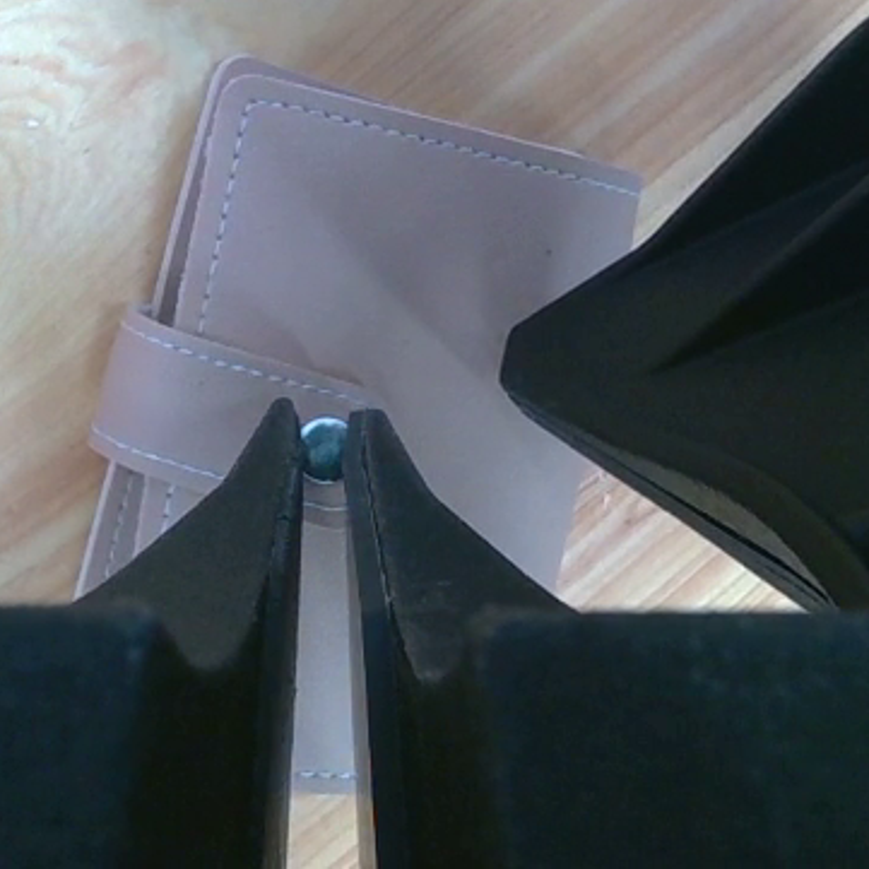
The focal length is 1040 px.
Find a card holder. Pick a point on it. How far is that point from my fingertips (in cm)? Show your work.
Where the fingertips would meet: pixel (333, 432), depth ~ 14.9 cm
Card holder: pixel (386, 229), depth ~ 17.3 cm
Forward = object depth - fingertip depth = 17.3 - 14.9 = 2.4 cm
Right of the fingertips ~ 0.9 cm
Down from the fingertips ~ -3.0 cm
Total distance = sqrt(forward**2 + right**2 + down**2) = sqrt(2.4**2 + 0.9**2 + (-3.0)**2) = 3.9 cm
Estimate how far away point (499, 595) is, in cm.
8.2
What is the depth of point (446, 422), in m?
0.18
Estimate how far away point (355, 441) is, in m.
0.13
